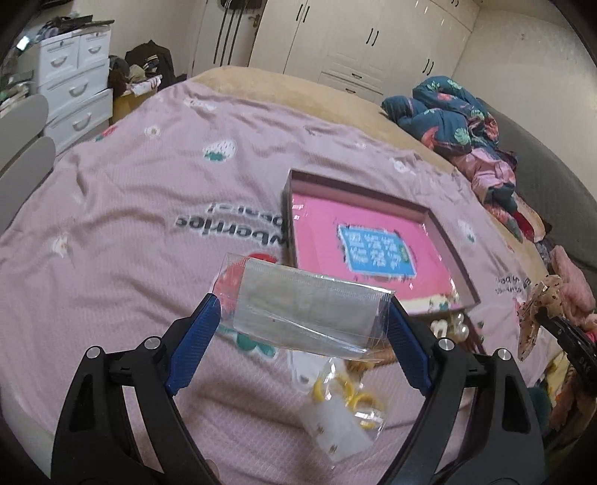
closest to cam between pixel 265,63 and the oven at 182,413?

This photo doesn't show any oven.

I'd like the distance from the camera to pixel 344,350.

The camera sees pixel 344,350 at a depth of 10.2 centimetres.

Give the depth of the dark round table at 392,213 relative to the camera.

I can't see the dark round table here.

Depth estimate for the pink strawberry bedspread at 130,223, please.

In this image, the depth of the pink strawberry bedspread at 130,223 is roughly 22.2 centimetres.

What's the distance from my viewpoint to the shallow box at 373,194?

Along the camera's viewing axis, the shallow box at 373,194 is 38.7 centimetres out.

